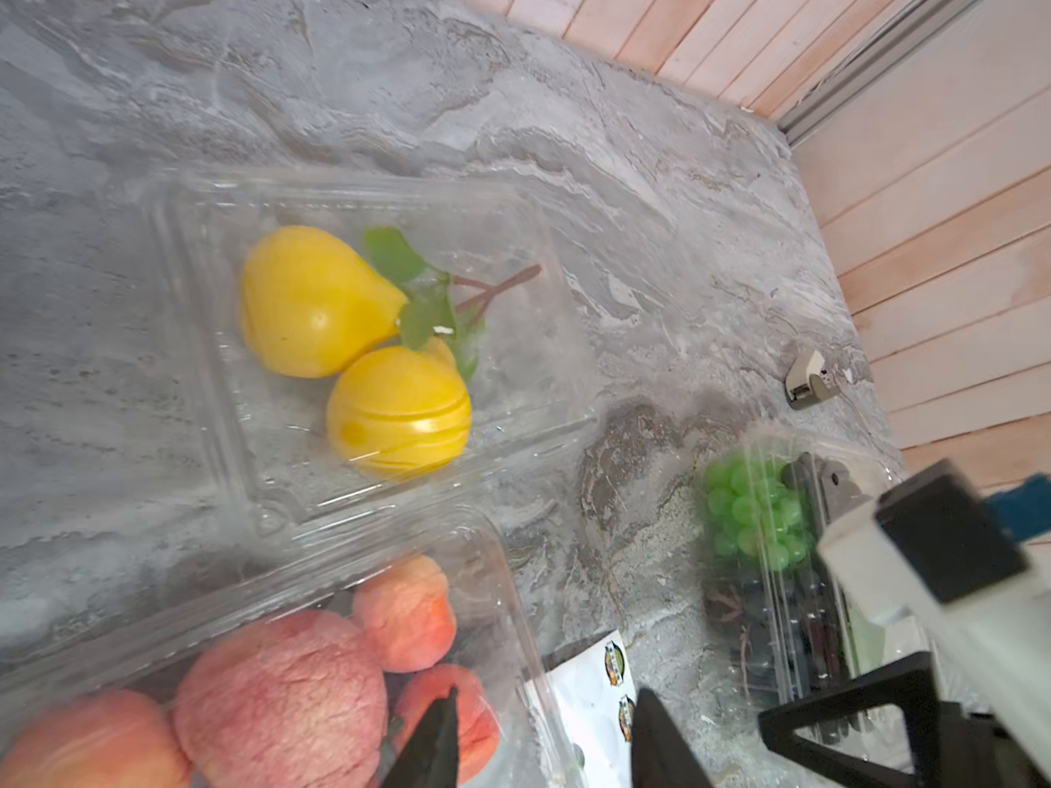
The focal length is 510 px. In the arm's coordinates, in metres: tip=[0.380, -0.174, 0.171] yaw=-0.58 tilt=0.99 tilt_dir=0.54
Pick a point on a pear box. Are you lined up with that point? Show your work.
Pear box: pixel (522, 224)
Where the gripper would land if lowered vertically: (378, 684)
Offset right in the picture ~ 0.079 m
Offset up in the picture ~ 0.259 m
Picture right, in the arm's axes = (cos(yaw), sin(yaw)) = (cos(-0.58), sin(-0.58)) = (0.836, -0.548)
Picture up, in the arm's axes = (-sin(yaw), cos(yaw)) = (0.548, 0.836)
Move = offset right * picture right + offset up * picture up = 0.079 * (0.836, -0.548) + 0.259 * (0.548, 0.836) = (0.208, 0.173) m
Goal = tip + move = (0.380, -0.174) + (0.208, 0.173) = (0.588, -0.001) m
Distance to move = sqrt(0.208**2 + 0.173**2) = 0.271 m
Lined up (within 0.02 m)? 0.271 >= 0.02, so no
